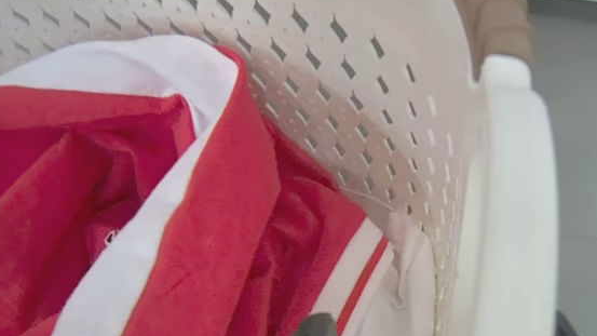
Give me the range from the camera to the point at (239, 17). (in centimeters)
It's 18 cm away.
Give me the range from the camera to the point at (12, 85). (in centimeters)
It's 20 cm away.
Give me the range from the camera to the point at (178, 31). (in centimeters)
It's 19 cm away.
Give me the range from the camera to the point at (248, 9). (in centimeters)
It's 17 cm away.
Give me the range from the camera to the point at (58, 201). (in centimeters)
It's 19 cm away.
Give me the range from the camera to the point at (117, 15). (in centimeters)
It's 20 cm away.
